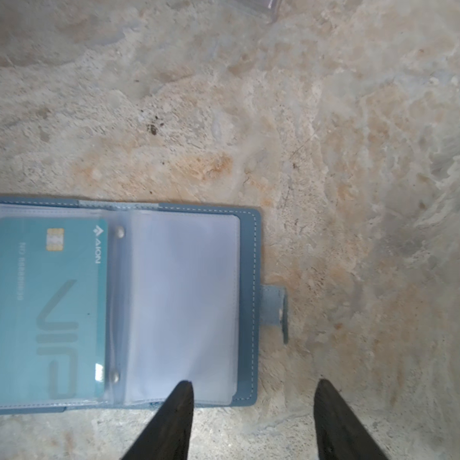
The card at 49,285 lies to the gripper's left.
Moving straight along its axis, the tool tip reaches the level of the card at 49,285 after 50 millimeters.
